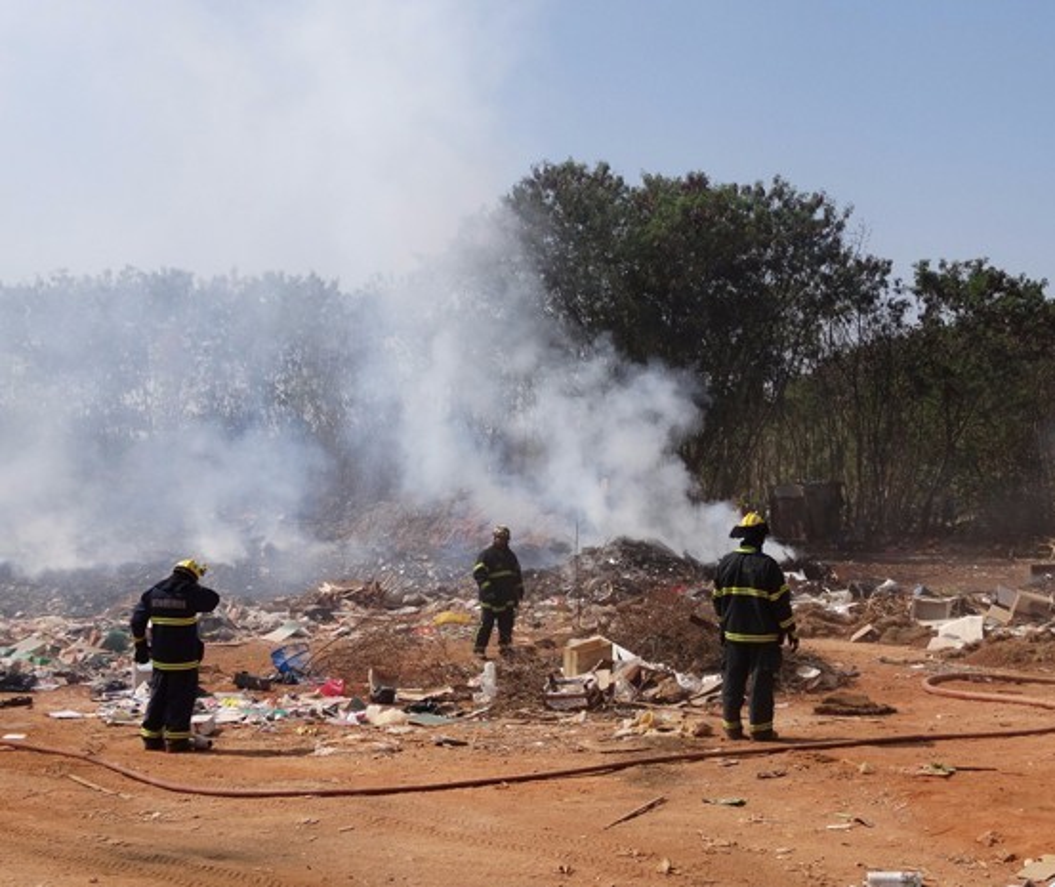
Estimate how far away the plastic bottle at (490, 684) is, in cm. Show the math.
Edges: (489, 660), (489, 702)
Actual span ≈ 37.3 cm
Span in pixels = 702 - 660 = 42 px
Focal length ≈ 1180 px
Depth = focal length · actual span / span in pixels = 1180 · 37.3 / 42 = 1048.0 cm
